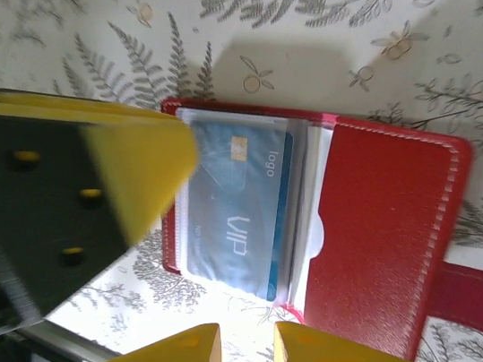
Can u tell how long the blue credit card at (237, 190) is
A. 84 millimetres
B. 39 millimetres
A
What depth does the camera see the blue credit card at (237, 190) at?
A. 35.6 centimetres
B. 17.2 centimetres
B
